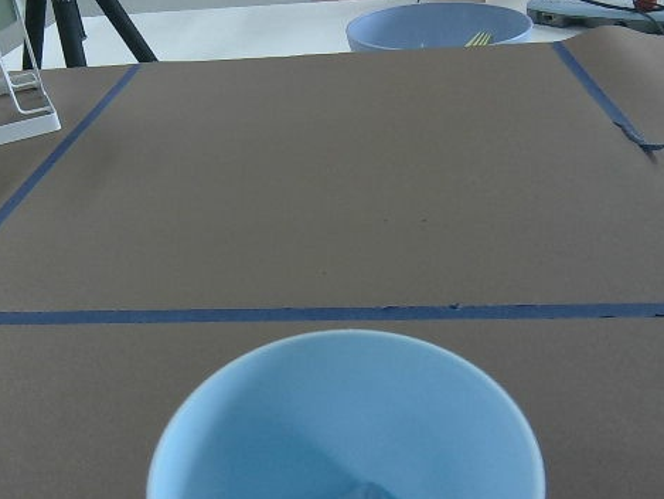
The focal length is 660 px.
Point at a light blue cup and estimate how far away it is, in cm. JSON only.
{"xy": [319, 414], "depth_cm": 17.0}
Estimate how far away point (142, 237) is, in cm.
37.9
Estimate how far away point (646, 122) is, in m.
0.455
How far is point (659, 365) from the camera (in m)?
0.265
